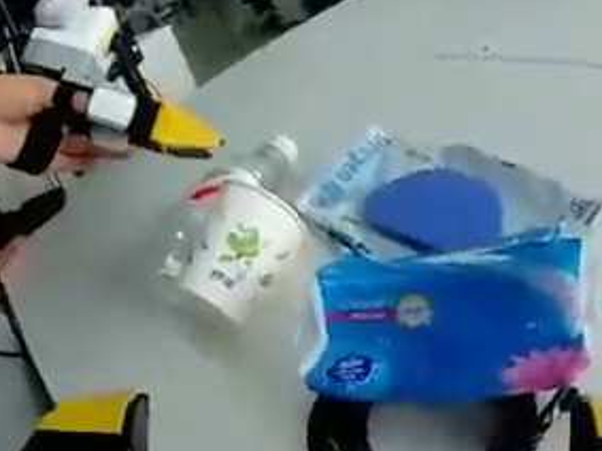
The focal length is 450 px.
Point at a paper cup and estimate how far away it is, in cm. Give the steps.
Location: (249, 245)
Endpoints: (202, 233), (282, 273)
Size in pixels = sqrt((282 - 202)**2 + (273 - 233)**2) = 89 px
Actual size ~ 5.8 cm
Distance from the camera = focal length * actual size / size in pixels = 450 * 5.8 / 89 = 29.3 cm
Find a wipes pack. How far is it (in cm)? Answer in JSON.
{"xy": [462, 326], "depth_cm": 19.5}
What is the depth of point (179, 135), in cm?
27.8
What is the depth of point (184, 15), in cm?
474.9
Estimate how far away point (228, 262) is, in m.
0.268
